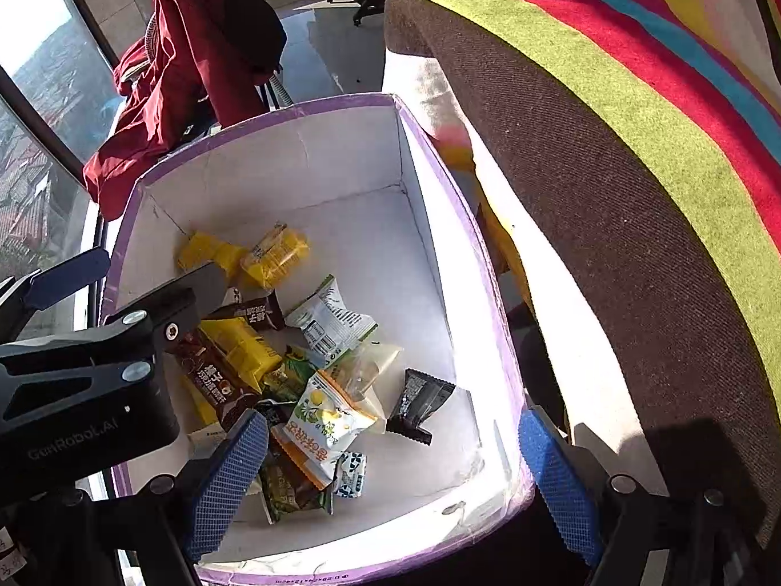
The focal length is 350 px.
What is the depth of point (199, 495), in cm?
6.5
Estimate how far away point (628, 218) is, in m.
0.07
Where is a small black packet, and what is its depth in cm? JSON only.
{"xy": [419, 402], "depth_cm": 26.8}
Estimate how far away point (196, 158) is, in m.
0.25
